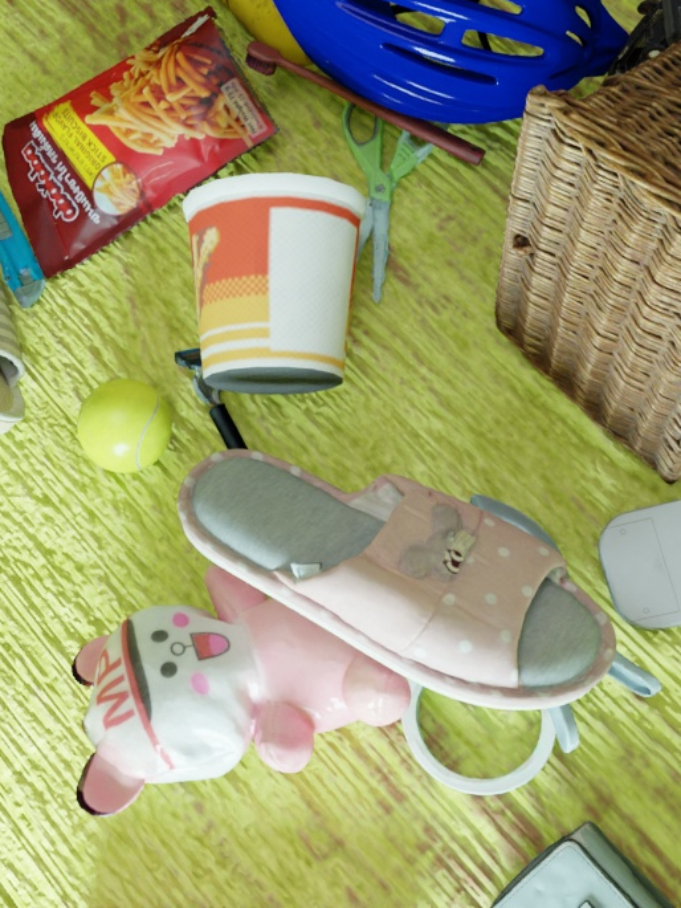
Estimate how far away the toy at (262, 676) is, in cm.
76.1
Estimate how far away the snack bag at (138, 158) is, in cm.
92.7
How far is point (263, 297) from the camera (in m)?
0.756
